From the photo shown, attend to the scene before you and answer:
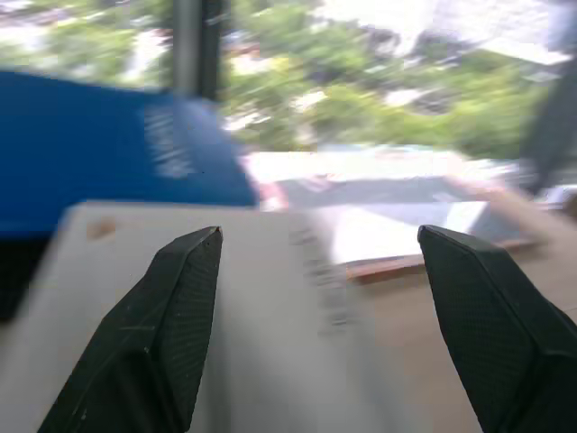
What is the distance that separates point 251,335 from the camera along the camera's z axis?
0.116 meters

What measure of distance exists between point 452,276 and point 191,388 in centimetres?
6.3

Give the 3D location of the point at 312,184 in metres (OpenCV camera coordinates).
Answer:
(0.020, -0.046, 0.525)

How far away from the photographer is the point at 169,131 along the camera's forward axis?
0.276m

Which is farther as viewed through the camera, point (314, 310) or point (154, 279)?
point (314, 310)

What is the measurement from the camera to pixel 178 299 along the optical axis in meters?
0.067

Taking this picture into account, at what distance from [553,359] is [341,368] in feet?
0.221

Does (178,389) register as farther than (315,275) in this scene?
No

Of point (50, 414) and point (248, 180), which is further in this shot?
point (248, 180)

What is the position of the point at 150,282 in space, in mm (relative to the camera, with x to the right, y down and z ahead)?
(-29, 13, 68)

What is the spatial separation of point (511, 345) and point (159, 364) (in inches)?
2.40

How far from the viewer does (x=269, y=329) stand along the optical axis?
11.9 cm

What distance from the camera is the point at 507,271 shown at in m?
0.071

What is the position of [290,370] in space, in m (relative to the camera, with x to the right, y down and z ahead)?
(-0.003, 0.047, 0.109)

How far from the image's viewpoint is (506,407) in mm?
65

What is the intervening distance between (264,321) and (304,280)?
28 mm

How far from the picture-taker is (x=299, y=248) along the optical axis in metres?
0.161

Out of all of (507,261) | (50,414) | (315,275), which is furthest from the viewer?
(315,275)

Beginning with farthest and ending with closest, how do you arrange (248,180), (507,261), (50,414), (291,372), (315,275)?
(248,180)
(315,275)
(291,372)
(507,261)
(50,414)

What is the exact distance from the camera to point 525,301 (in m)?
0.064

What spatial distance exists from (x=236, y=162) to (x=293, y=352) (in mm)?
194

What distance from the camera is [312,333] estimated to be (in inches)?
4.79
